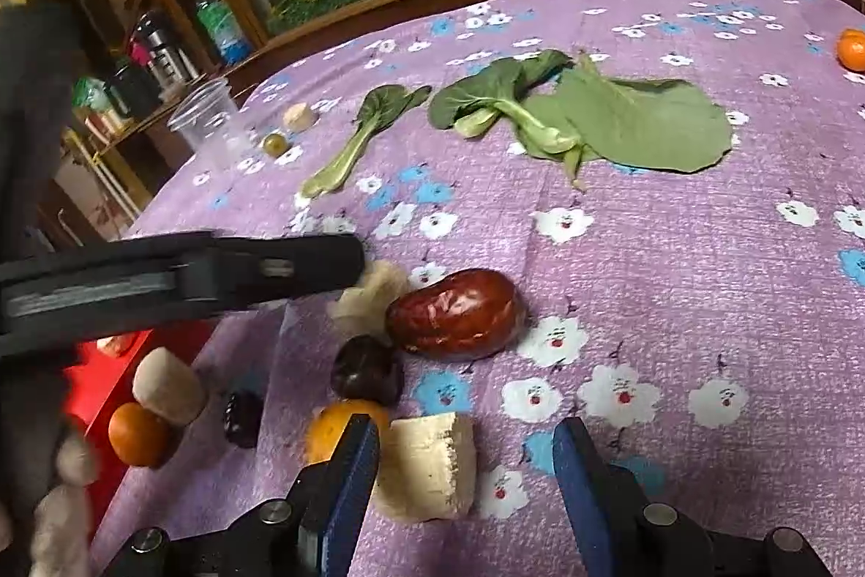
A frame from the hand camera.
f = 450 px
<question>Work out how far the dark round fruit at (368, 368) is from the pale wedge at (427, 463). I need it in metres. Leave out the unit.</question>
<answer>0.050</answer>
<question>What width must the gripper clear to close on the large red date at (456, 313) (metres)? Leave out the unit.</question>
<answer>0.031</answer>
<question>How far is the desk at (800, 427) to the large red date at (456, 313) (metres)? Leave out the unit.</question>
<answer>0.125</answer>
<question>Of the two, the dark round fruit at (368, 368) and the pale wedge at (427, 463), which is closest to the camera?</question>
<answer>pale wedge</answer>
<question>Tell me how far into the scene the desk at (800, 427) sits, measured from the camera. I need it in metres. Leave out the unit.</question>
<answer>0.112</answer>
